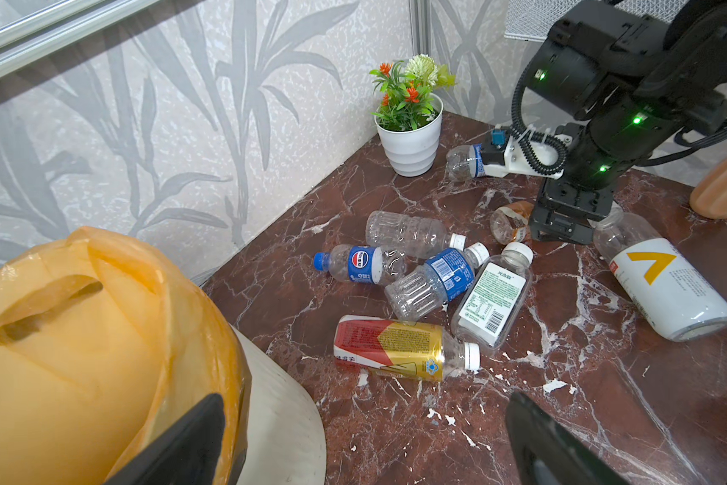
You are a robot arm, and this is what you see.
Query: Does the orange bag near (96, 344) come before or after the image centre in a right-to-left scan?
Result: after
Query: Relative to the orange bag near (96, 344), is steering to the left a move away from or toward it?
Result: toward
